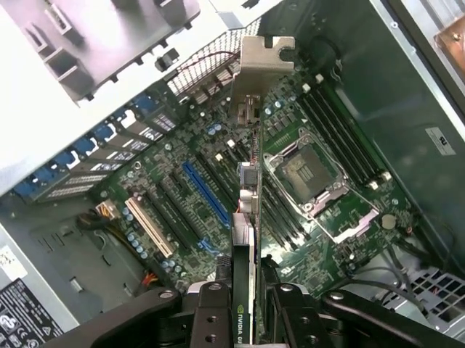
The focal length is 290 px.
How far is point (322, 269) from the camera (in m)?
0.368
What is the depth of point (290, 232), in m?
0.363
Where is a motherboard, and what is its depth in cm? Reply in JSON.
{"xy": [335, 208], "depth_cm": 36.6}
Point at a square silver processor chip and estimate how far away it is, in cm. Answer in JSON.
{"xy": [304, 177], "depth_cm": 36.3}
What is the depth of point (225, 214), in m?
0.356
